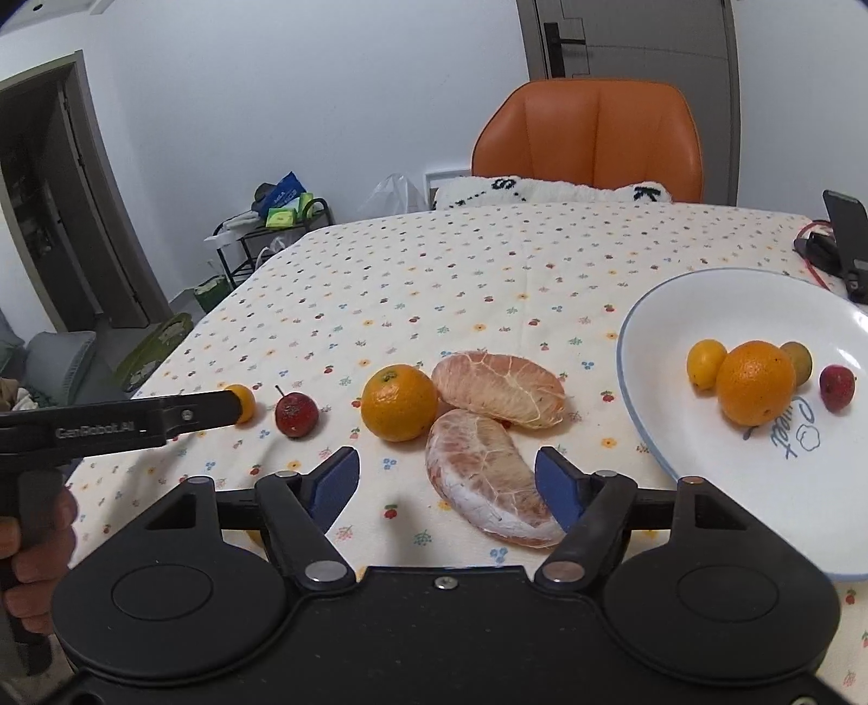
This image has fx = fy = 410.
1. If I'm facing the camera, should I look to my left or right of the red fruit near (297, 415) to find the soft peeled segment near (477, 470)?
left
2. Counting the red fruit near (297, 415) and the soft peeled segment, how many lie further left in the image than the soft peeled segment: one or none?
one
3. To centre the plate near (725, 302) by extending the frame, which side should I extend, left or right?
right
